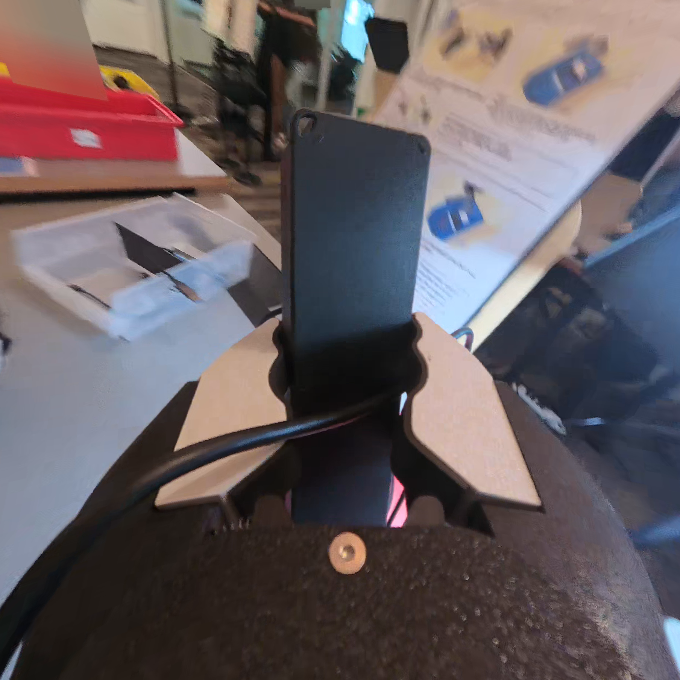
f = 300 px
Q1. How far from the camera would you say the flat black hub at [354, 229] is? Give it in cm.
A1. 9.5

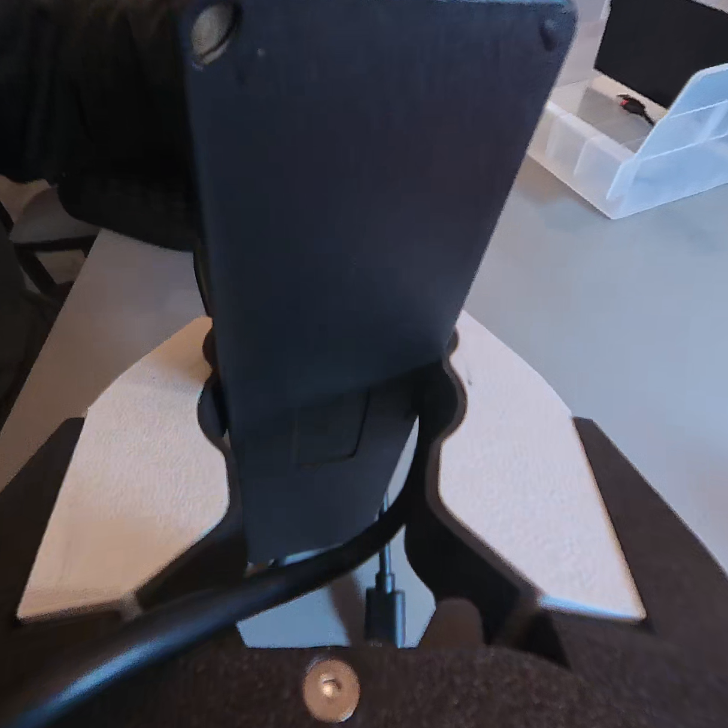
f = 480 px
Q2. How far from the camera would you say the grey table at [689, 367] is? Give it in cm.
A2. 27.1

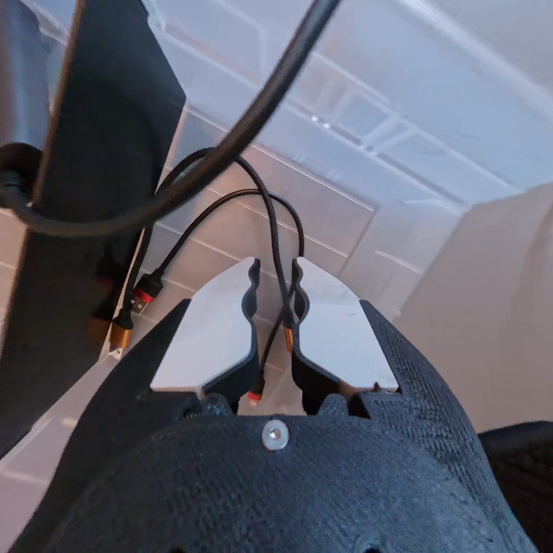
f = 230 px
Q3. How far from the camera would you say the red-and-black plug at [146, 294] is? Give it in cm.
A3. 15.5

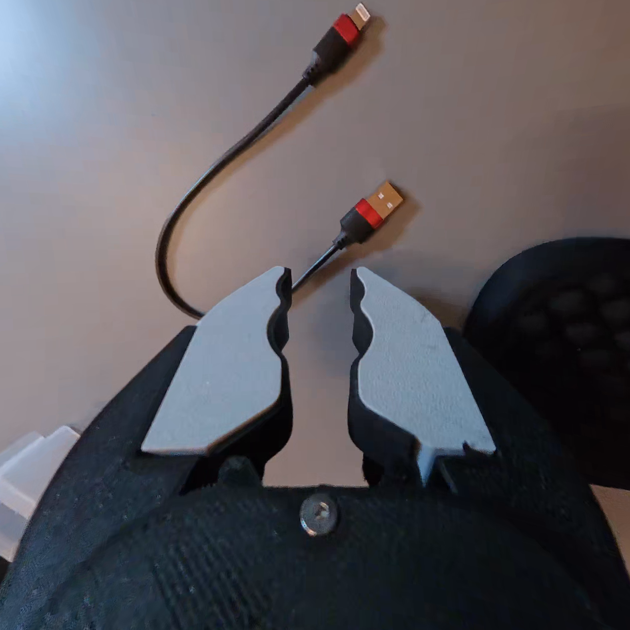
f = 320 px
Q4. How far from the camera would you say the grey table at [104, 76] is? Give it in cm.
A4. 13.6

